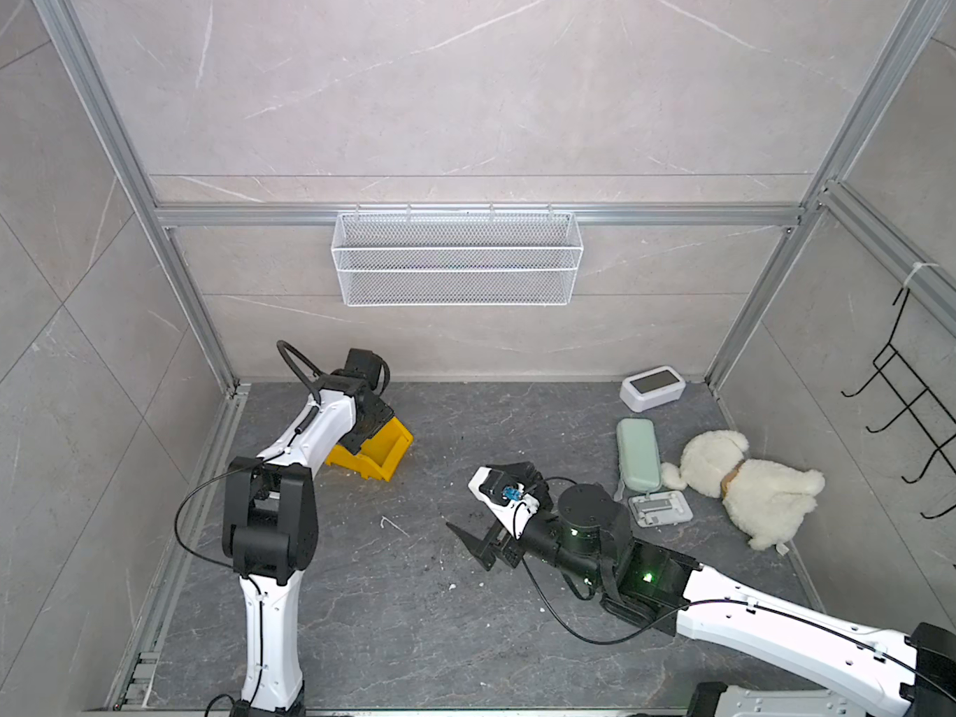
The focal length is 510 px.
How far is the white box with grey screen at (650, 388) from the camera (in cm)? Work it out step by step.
Physical span ~ 15.6 cm
Opposite edges: (619, 398), (682, 377)
Span in pixels = sqrt((682 - 619)**2 + (398 - 377)**2) = 66 px
Depth = focal length * physical span / span in pixels = 510 * 15.6 / 66 = 120.5 cm
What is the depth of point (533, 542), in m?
0.607
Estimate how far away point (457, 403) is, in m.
1.191
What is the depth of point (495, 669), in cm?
82.4
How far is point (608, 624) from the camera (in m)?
0.867
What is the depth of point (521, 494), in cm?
55.2
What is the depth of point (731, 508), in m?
0.960
